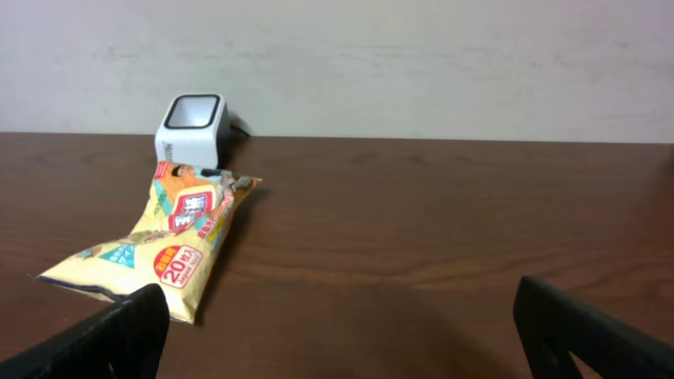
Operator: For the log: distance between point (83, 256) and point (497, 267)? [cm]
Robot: 37.6 centimetres
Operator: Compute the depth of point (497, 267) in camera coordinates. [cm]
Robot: 33.3 centimetres
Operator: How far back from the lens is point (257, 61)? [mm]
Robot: 558 millimetres
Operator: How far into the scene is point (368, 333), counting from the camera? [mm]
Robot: 274 millimetres
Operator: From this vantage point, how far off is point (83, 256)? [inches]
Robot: 11.3 inches
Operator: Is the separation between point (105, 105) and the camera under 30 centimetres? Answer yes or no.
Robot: No
